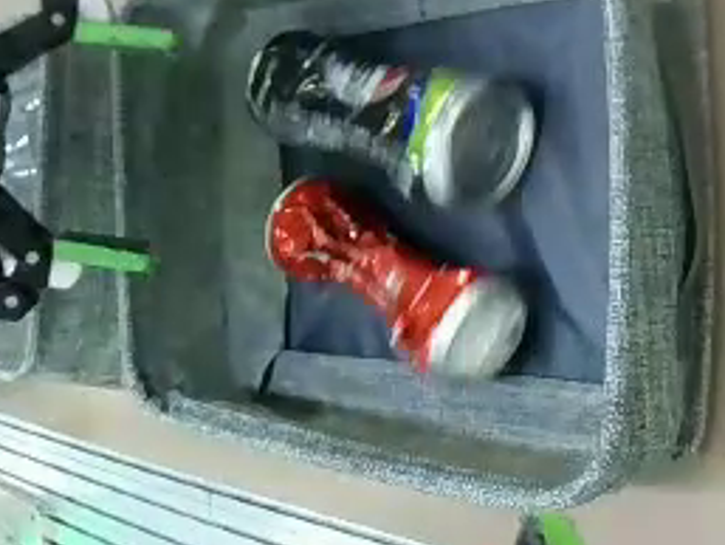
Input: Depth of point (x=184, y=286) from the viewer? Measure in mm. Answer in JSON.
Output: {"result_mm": 548}
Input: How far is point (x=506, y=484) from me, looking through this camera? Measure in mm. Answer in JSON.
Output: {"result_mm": 369}
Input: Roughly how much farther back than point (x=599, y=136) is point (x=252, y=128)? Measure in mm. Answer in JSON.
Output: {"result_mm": 135}
